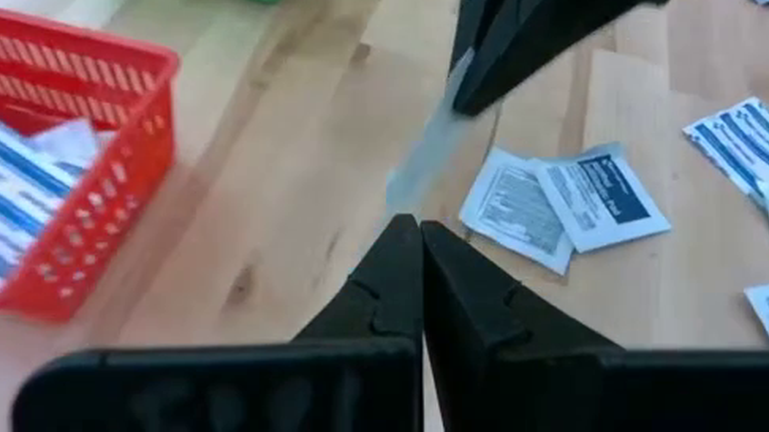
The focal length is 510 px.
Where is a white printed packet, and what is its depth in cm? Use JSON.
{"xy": [600, 200], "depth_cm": 23.8}
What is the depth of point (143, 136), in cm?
20.0
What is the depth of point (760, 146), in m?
0.261
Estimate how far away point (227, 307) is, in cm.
20.3
